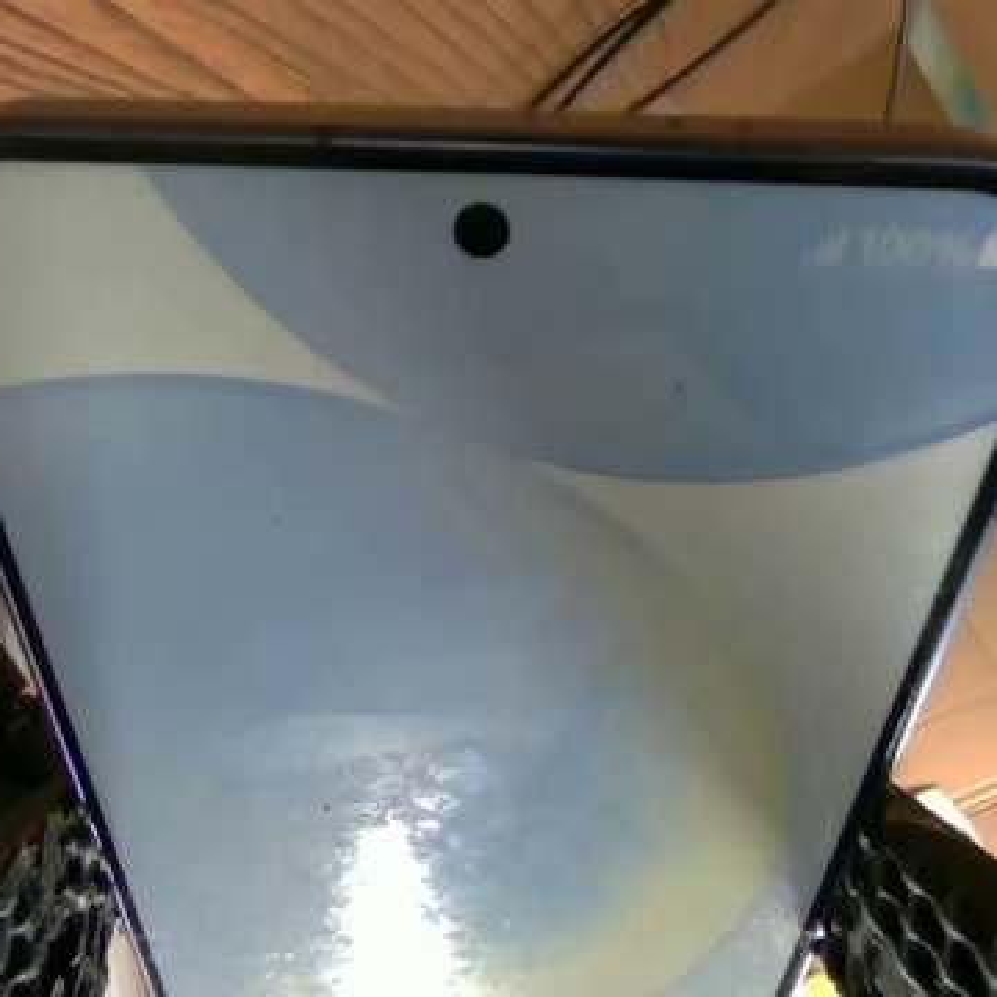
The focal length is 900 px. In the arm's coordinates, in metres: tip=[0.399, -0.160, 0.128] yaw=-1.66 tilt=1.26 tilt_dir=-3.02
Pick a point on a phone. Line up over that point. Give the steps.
Phone: pixel (491, 419)
Where the gripper would land: (480, 819)
Offset right in the image: about 0.024 m
Offset up in the image: about 0.031 m
Image right, in the arm's axes = (cos(yaw), sin(yaw)) = (cos(-1.66), sin(-1.66)) = (-0.089, -0.996)
Image up, in the arm's axes = (-sin(yaw), cos(yaw)) = (0.996, -0.089)
Move = offset right * image right + offset up * image up = 0.024 * (-0.089, -0.996) + 0.031 * (0.996, -0.089) = (0.029, -0.027) m
Target = tip + move = (0.399, -0.160) + (0.029, -0.027) = (0.428, -0.187) m
Length of the move = sqrt(0.029^2 + (-0.027)^2) = 0.040 m
Lined up to begin with (within 0.02 m)? 0.040 >= 0.02, so no
